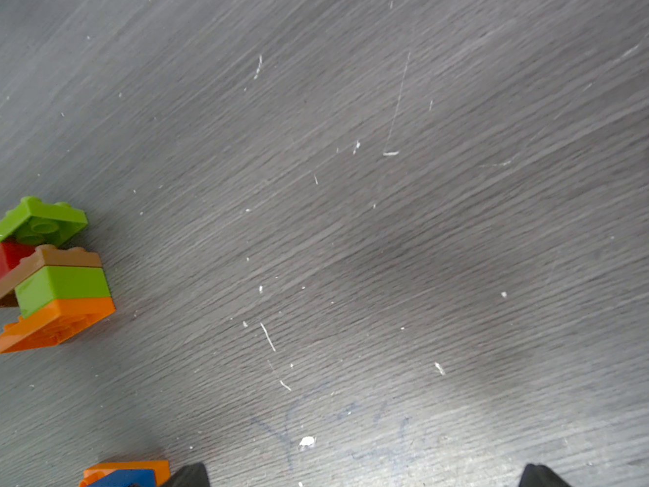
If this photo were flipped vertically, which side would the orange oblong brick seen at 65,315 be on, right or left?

left

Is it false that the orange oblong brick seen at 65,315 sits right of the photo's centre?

yes

